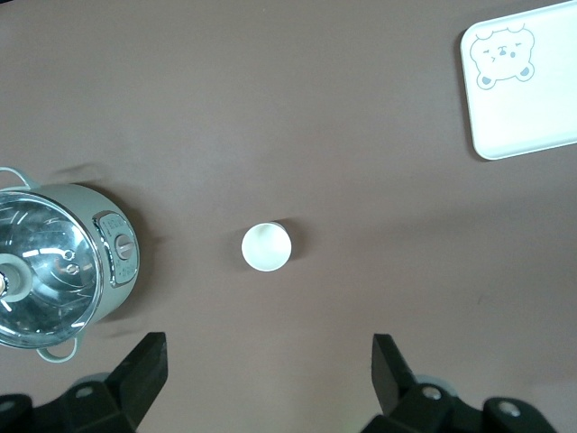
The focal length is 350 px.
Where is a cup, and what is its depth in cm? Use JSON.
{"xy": [267, 247], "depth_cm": 54.5}
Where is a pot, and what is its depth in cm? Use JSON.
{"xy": [70, 257], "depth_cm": 57.0}
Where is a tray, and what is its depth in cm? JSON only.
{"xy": [519, 58], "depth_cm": 56.6}
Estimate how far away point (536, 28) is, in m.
0.559
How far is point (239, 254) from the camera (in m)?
0.633
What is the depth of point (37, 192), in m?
0.509
